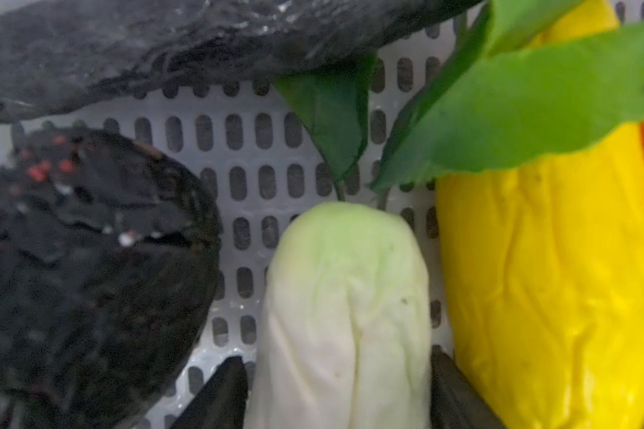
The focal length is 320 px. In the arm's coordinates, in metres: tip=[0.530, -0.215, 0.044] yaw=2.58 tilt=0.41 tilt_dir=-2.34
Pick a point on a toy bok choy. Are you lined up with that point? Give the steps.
Toy bok choy: at (343, 283)
Where the gripper would land: (328, 378)
Error right in the picture ≈ 0.001 m
Error up in the picture ≈ 0.034 m
Picture right, in the arm's axes = (cos(yaw), sin(yaw)) = (cos(2.58), sin(2.58)) = (-0.846, 0.533)
Picture up, in the arm's axes = (-sin(yaw), cos(yaw)) = (-0.533, -0.846)
Move = error right × picture right + error up × picture up = 0.001 × (-0.846, 0.533) + 0.034 × (-0.533, -0.846) = (-0.019, -0.028) m
New position = tip + move = (0.530, -0.215) + (-0.019, -0.028) = (0.511, -0.243) m
Distance to move = √((-0.019)² + (-0.028)²) = 0.034 m
Lined up (within 0.02 m)? 0.034 ≥ 0.02, so no
